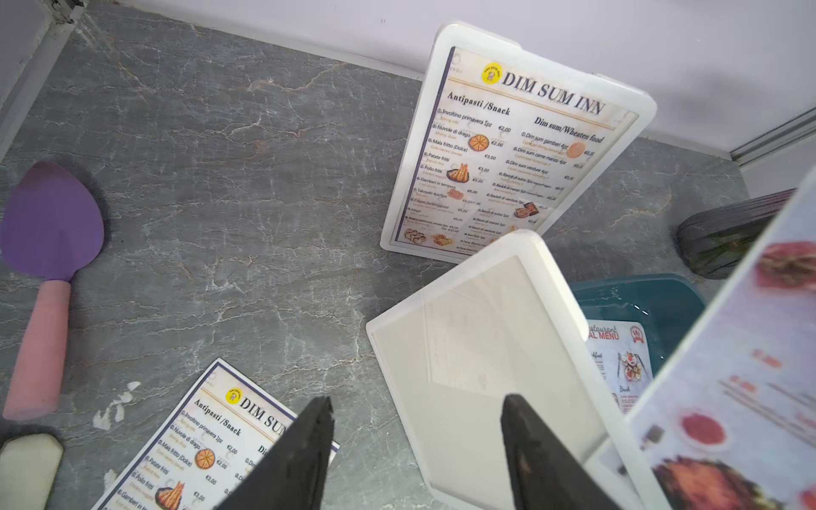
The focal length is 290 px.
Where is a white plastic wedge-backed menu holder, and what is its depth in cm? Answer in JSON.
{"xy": [522, 126], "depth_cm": 22.0}
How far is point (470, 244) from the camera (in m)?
0.330
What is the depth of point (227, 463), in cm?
25.0
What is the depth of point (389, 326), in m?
0.263
